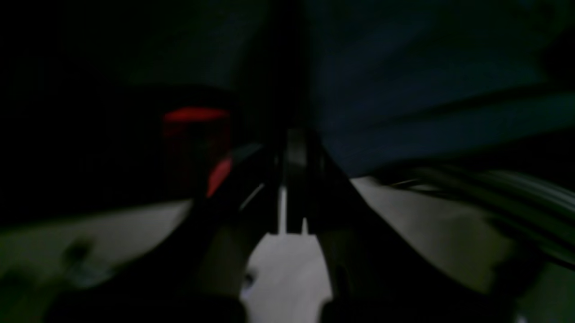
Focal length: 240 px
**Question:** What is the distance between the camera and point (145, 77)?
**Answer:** Approximately 13.5 centimetres.

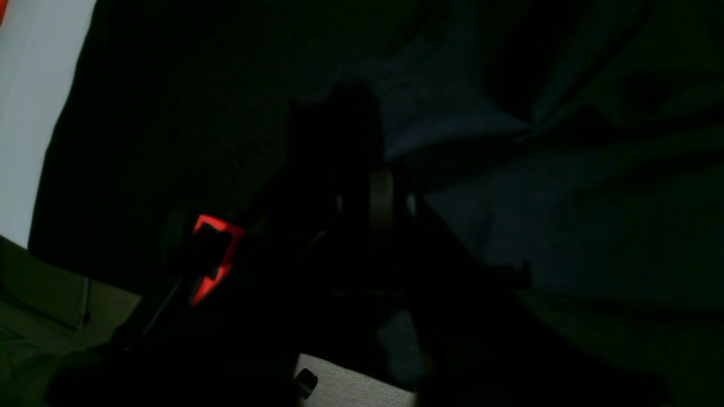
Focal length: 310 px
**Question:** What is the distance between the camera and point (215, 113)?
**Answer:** Approximately 19.9 centimetres.

